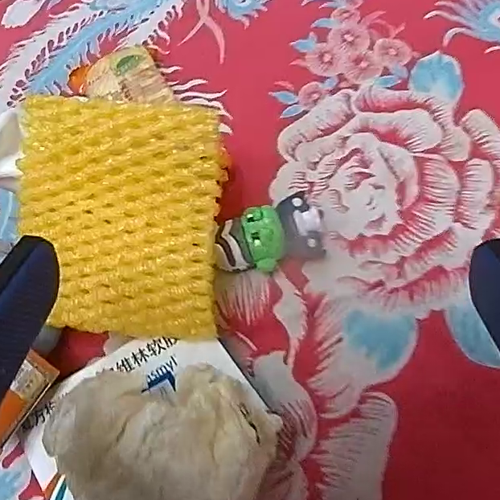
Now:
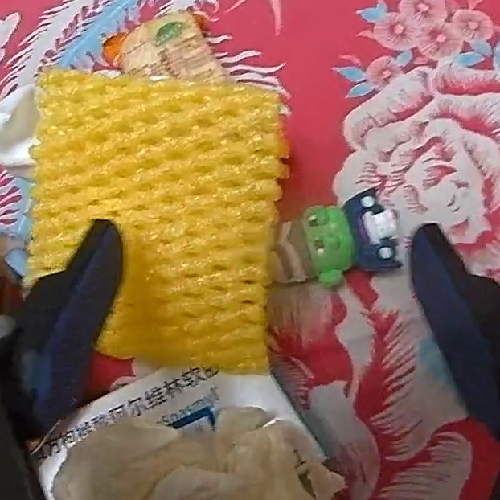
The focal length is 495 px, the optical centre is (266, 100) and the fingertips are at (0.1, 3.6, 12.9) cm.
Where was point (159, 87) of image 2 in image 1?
[123, 109]
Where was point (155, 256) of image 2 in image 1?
[121, 243]
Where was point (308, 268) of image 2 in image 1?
[247, 257]
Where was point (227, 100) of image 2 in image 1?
[177, 118]
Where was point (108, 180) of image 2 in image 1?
[81, 185]
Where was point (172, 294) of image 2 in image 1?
[136, 274]
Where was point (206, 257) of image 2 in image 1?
[163, 243]
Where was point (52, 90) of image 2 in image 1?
[35, 112]
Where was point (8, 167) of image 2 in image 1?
out of view
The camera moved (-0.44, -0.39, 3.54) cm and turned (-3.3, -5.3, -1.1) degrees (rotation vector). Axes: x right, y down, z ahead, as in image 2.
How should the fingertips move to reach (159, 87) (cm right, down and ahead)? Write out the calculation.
In image 1: (123, 109)
Lens distortion: too large to triangulate
Depth ≈ 13.6 cm
Right of the camera = (x − centre x) × depth / focal length = (159 − 266) × 13.6 / 495 = -2.9 cm
Down from the camera = (y − centre y) × depth / focal length = (87 − 100) × 13.6 / 495 = -0.4 cm
From the fingertips = (right, down, depth) − fingertips = (-2.9, -0.4, 13.6) − (0.1, 3.6, 12.9) = (-3.0, -4.0, 0.7) cm
Would closing now pinch that exact spot? no
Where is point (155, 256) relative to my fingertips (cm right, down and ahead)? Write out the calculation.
In image 1: (121, 243)
Lens distortion: noticeable, but triangulation still works here
Without the rotation = (121, 243) rotated by (3.3, 5.3, 1.1) degrees = (169, 207)
Shift in y = 207 − 256 = -49 px
Pixels from centre = 207 − 100 = 107 px
Depth = (focal length × move down − pixels from centre × move ahead) / shift = (495 × (-0.39) − 107 × 3.54) / (-49) = (-193.05 − 378.78) / (-49) = -571.83 / (-49) = 11.7 cm
Right of the camera ≈ -2.8 cm
Down from the camera ≈ 3.9 cm
From the fingertips = (right, down, depth) − fingertips = (-2.8, 3.9, 11.7) − (0.1, 3.6, 12.9) = (-2.9, 0.3, -1.2) cm
Would closing now pinch that exact spot? maybe
